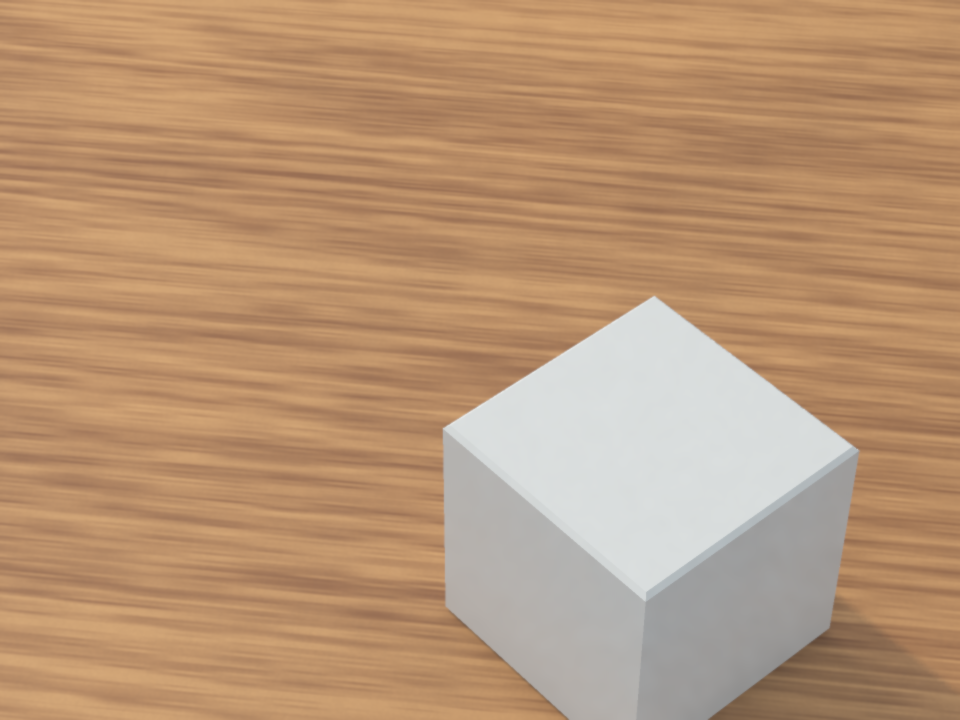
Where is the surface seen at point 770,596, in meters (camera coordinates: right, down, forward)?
(0.052, 0.042, 0.428)

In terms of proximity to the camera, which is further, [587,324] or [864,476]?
[587,324]

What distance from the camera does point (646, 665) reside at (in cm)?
40.9

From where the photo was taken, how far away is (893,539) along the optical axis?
0.471 meters

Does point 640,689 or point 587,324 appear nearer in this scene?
point 640,689

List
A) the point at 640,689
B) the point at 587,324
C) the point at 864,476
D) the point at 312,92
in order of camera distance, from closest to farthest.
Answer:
the point at 640,689 < the point at 864,476 < the point at 587,324 < the point at 312,92

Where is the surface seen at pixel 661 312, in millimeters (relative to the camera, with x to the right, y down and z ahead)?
(34, -9, 442)

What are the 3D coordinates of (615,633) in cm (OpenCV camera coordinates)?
(2.3, 4.7, 40.9)

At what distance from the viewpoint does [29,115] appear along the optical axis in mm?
563

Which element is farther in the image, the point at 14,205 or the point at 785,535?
the point at 14,205

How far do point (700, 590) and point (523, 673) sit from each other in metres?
0.052

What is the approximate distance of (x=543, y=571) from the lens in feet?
1.373

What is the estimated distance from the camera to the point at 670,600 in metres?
0.401

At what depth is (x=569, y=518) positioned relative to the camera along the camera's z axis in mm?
406

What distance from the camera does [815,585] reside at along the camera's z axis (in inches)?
17.27

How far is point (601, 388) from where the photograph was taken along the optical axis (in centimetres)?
42.8

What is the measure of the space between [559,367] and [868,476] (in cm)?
8.5

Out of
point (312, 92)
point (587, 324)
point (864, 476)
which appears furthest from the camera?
point (312, 92)

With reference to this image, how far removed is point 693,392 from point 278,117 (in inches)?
6.79

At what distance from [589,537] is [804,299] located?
134 millimetres

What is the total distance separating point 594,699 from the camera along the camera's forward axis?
42.7 centimetres

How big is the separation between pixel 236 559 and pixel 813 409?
0.124 metres
